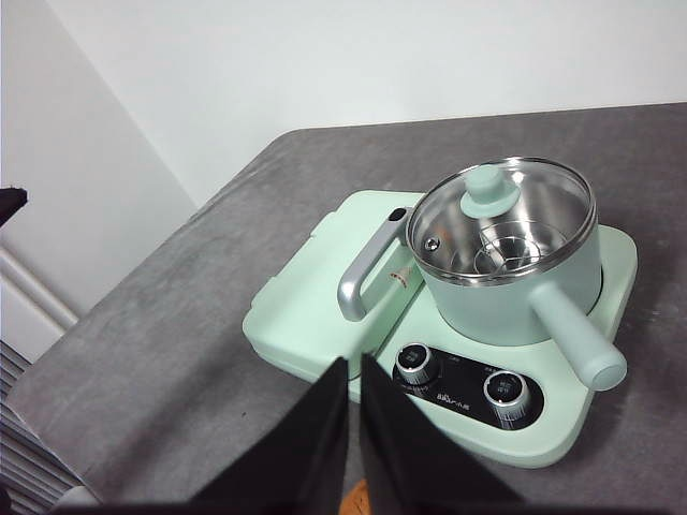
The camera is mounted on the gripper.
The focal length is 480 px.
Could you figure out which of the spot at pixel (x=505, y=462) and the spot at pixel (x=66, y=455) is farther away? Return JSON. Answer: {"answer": "spot at pixel (x=66, y=455)"}
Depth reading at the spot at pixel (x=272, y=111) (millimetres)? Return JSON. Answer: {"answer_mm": 1133}
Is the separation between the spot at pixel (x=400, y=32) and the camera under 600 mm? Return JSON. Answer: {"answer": false}
